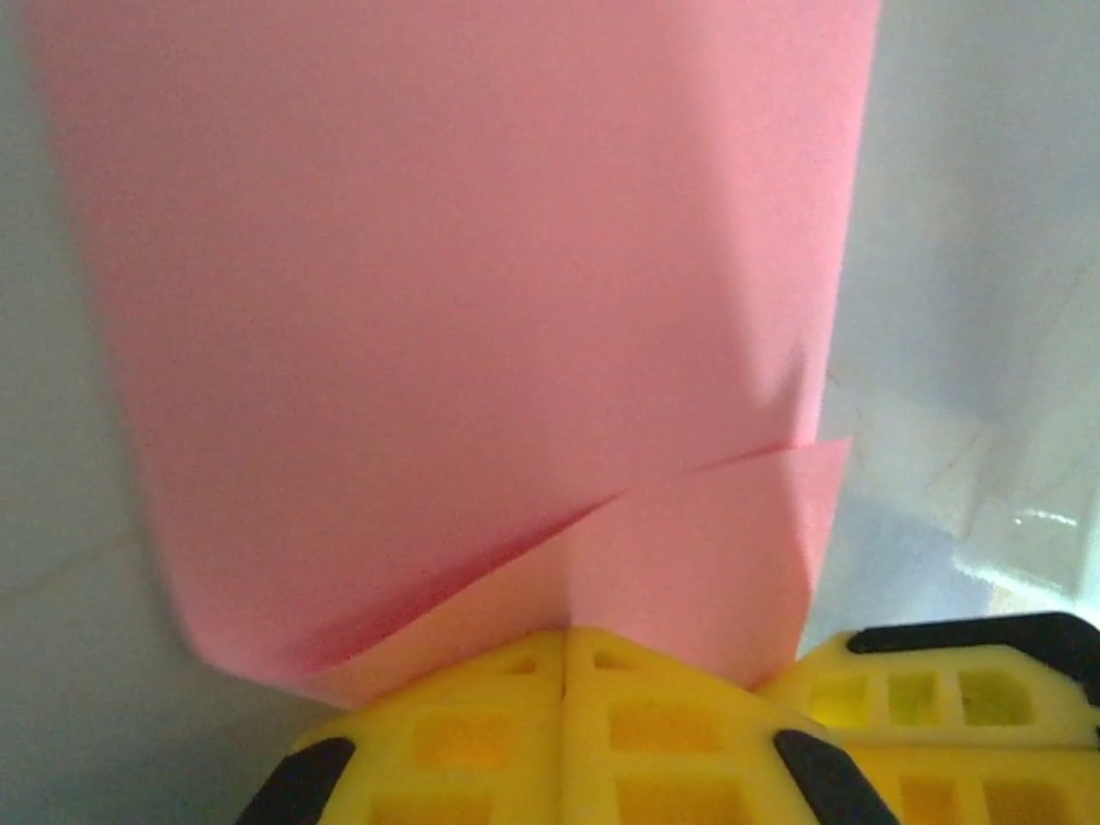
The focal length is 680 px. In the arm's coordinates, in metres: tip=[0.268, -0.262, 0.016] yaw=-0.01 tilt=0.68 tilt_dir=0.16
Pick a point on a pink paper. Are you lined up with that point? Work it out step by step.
Pink paper: pixel (456, 274)
Going straight down, the gripper lands at: (558, 660)
Offset right in the image ≈ -0.013 m
Offset up in the image ≈ 0.055 m
Image right, in the arm's axes = (cos(yaw), sin(yaw)) = (cos(-0.01), sin(-0.01)) = (1.000, -0.010)
Image up, in the arm's axes = (-sin(yaw), cos(yaw)) = (0.010, 1.000)
Move = offset right · image right + offset up · image up = -0.013 · (1.000, -0.010) + 0.055 · (0.010, 1.000) = (-0.012, 0.055) m
Target = tip + move = (0.268, -0.262) + (-0.012, 0.055) = (0.256, -0.207) m
Length of the move = √((-0.012)² + 0.055²) = 0.056 m
Lined up (within 0.02 m)? 0.056 ≥ 0.02, so no
